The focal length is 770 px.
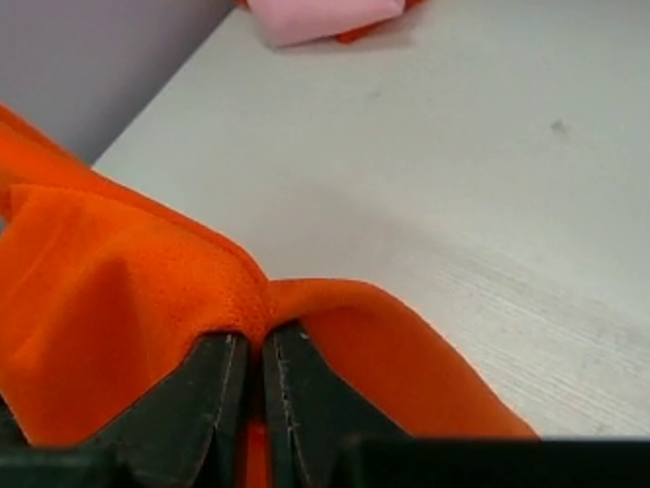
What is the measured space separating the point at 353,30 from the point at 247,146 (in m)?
0.183

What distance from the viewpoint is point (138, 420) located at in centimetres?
8.7

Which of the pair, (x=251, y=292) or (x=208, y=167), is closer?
(x=251, y=292)

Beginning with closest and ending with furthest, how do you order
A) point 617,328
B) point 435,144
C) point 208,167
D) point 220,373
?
point 220,373 → point 617,328 → point 435,144 → point 208,167

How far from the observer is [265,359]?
117 millimetres

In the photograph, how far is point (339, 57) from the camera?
857mm

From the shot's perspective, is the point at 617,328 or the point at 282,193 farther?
the point at 282,193

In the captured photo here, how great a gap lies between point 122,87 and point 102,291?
84.7 centimetres

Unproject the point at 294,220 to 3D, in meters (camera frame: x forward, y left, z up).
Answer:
(0.750, 0.030, 0.023)

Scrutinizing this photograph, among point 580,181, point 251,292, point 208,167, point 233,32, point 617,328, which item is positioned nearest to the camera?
point 251,292

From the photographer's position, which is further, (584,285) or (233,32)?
(233,32)

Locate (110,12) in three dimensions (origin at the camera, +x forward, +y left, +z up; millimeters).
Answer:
(912, 261, 282)

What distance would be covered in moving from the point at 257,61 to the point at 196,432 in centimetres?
86.2

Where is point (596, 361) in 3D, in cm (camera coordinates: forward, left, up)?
(57.3, -19.3, -8.3)

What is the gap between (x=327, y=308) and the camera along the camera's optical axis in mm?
150

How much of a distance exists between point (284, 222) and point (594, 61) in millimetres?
322

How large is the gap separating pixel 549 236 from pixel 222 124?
1.304ft

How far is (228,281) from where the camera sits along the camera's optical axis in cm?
14.3

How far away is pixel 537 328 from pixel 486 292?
0.165 feet

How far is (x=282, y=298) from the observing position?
14.1 centimetres

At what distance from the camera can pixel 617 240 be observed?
2.024 feet

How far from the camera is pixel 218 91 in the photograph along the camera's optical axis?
2.974 ft

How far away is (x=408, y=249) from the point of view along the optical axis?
684mm
